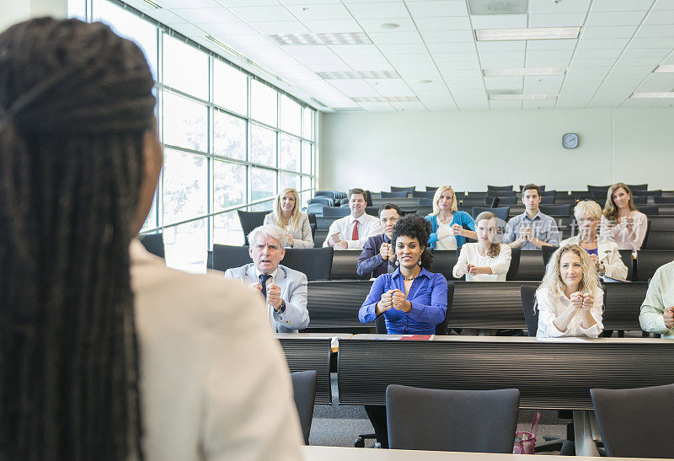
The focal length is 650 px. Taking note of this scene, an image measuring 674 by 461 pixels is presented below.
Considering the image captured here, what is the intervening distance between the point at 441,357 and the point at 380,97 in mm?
11918

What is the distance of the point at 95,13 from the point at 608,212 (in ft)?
18.3

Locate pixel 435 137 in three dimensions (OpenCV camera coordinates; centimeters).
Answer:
(246, -232, 1633)

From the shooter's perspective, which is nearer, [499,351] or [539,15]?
[499,351]

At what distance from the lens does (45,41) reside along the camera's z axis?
0.51 m

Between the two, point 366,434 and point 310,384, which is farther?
point 366,434

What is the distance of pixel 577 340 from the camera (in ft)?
9.06

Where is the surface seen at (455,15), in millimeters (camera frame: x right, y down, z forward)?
(1414, -2566, 7773)

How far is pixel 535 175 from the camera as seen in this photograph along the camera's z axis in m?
16.0

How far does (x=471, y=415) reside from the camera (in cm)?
209

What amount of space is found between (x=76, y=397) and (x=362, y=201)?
6080 mm

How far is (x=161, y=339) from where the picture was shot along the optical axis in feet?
1.73

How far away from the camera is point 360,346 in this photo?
2.74 m

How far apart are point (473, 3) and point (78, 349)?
298 inches

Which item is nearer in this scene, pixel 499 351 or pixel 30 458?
pixel 30 458

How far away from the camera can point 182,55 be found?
8.96 metres

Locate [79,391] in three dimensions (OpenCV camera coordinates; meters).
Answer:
(-0.20, 0.13, 0.51)

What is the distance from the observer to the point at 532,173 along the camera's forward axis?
52.5 ft

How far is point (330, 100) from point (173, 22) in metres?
6.61

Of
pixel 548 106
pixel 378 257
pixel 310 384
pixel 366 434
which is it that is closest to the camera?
pixel 310 384

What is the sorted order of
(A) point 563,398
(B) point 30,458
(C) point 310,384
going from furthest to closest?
(A) point 563,398, (C) point 310,384, (B) point 30,458

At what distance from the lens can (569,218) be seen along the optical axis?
738cm

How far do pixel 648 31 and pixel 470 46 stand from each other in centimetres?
230
